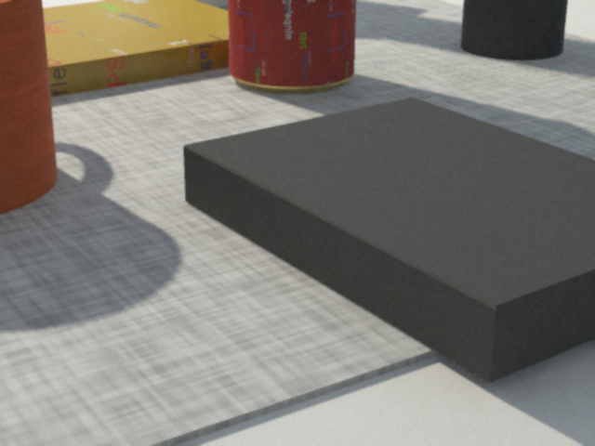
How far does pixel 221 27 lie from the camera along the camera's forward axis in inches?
24.21

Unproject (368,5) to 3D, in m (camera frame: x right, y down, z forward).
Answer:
(0.050, -0.153, 0.755)

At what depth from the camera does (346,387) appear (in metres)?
0.29

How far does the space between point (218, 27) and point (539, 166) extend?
0.29 meters

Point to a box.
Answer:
[420, 224]

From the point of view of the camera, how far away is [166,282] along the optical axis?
1.121ft

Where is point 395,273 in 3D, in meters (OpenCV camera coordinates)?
(0.028, 0.015, 0.307)

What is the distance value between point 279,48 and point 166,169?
0.394 ft

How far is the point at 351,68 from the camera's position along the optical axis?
0.56 m

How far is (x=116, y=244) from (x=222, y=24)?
282 millimetres

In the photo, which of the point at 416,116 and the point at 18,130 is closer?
the point at 18,130

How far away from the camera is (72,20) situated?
0.63 m

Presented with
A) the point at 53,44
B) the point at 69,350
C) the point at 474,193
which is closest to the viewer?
the point at 69,350

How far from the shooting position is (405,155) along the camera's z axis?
0.39 meters

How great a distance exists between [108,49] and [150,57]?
23 mm

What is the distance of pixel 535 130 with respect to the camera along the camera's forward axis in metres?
0.49

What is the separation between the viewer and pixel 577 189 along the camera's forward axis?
0.35 meters

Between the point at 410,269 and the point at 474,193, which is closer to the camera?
the point at 410,269
